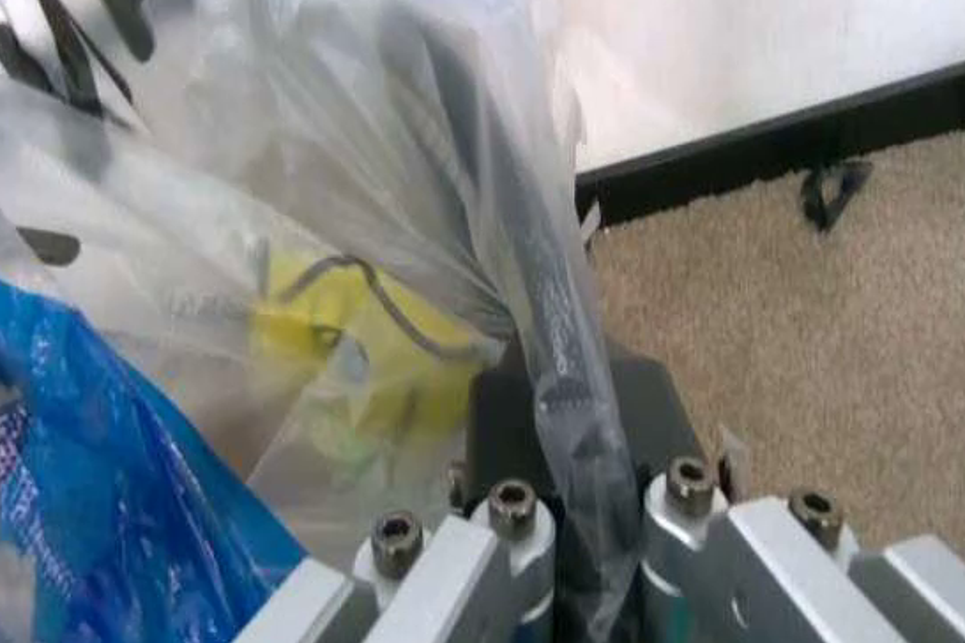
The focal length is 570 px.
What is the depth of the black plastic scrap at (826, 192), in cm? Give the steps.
Physical span ≈ 6.2 cm
Opposite edges: (808, 218), (850, 161)
Span in pixels = sqrt((850 - 808)^2 + (218 - 161)^2) = 71 px
Distance = focal length * physical span / span in pixels = 570 * 6.2 / 71 = 49.8 cm
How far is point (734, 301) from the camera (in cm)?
47.6
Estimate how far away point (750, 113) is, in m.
0.487
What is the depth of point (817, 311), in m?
0.457
